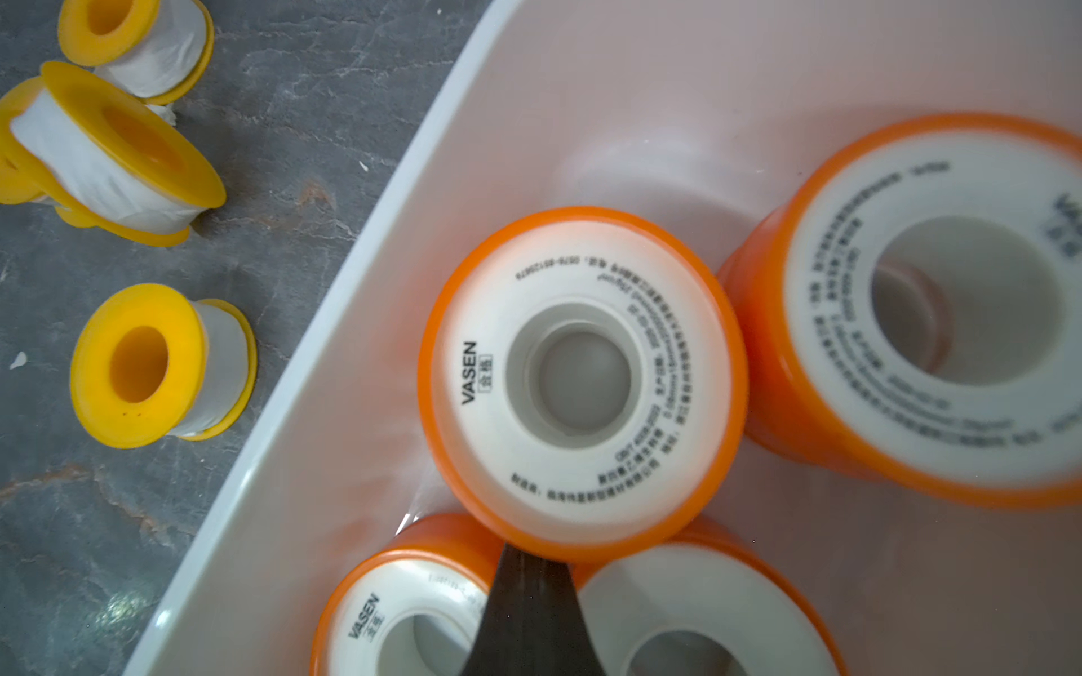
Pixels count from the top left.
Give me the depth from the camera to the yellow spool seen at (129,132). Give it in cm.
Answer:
Somewhere near 14.4cm.
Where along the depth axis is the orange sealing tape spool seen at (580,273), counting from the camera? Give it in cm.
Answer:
Approximately 8.8cm.
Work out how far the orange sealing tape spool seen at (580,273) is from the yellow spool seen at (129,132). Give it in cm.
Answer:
Roughly 18.4cm.
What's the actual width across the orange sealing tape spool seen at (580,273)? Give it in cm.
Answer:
About 7.0cm, judging by the image.
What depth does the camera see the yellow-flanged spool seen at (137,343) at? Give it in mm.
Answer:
It's 150mm away.
